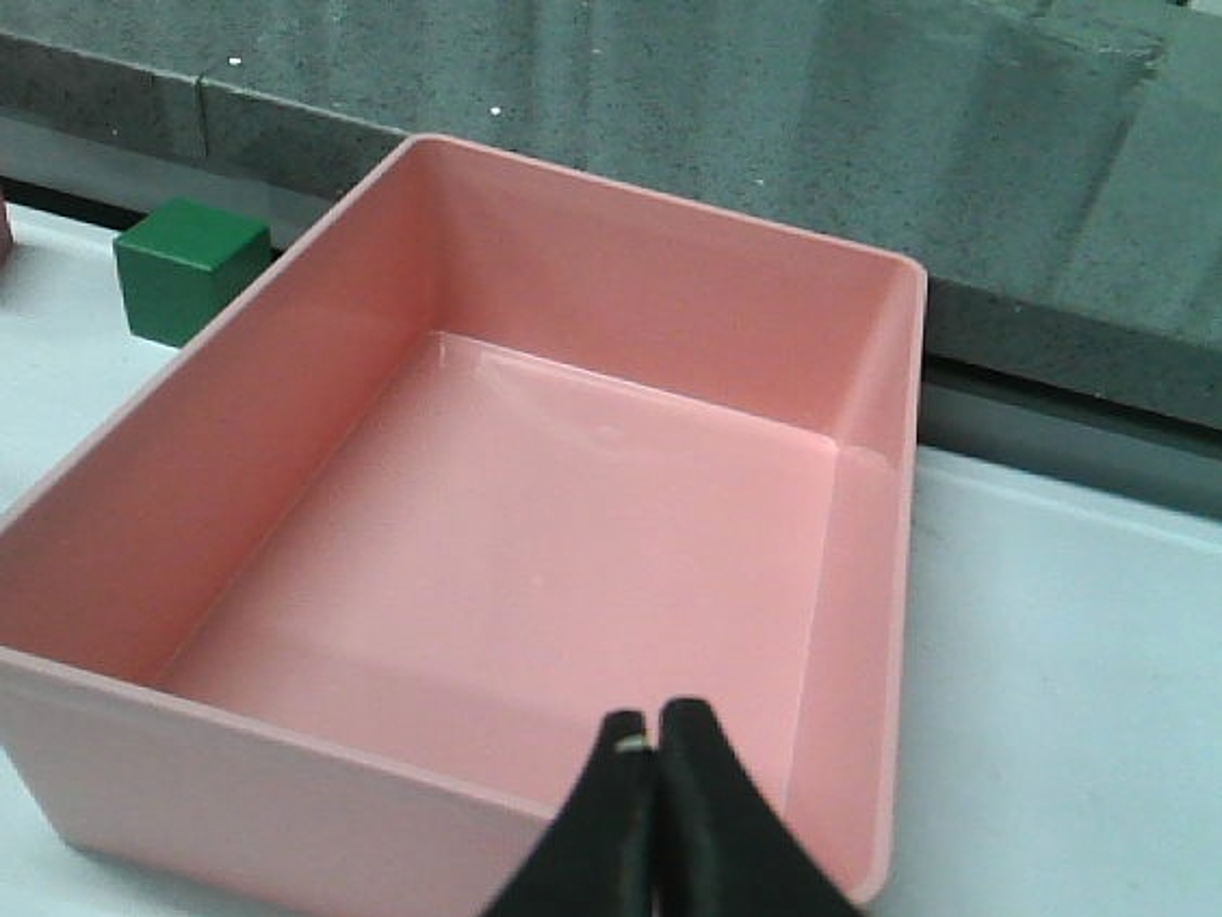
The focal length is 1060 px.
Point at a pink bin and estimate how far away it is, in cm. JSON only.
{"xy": [540, 454], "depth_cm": 49.0}
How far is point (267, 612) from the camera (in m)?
0.394
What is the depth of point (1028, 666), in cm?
44.7
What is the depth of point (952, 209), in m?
0.549
